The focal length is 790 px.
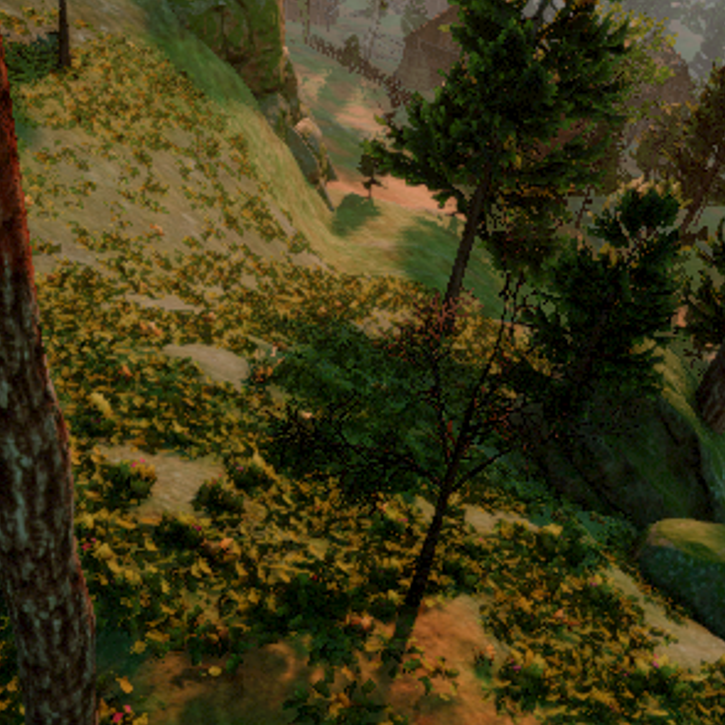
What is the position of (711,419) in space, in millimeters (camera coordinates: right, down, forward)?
(11510, 1858, 24782)

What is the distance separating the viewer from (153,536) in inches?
442

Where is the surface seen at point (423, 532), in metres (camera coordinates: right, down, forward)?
(1.08, 2.99, 13.42)

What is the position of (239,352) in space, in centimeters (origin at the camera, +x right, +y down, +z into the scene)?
(-283, -8, 1966)

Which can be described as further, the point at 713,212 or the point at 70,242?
the point at 713,212

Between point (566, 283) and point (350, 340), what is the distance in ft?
25.0

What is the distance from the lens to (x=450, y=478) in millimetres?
9984

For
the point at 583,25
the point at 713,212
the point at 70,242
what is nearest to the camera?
the point at 70,242

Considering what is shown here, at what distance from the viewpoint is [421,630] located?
10906mm

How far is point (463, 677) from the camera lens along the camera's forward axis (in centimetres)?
1029

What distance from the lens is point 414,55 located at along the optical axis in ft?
266

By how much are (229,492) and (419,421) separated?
8.09 meters

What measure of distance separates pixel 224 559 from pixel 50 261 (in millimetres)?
15590

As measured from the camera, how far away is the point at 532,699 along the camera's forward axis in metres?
10.4

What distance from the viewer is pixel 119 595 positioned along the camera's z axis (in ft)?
33.0

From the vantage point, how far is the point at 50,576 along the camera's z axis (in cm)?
573

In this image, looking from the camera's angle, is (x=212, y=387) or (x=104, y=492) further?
(x=212, y=387)

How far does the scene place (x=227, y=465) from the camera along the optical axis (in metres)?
14.2

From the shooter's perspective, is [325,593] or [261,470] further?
[261,470]

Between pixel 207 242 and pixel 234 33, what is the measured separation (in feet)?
48.6

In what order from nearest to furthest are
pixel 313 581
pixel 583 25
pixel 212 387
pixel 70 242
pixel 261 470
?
1. pixel 313 581
2. pixel 261 470
3. pixel 212 387
4. pixel 70 242
5. pixel 583 25

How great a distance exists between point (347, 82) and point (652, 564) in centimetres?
6935

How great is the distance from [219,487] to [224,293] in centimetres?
1566
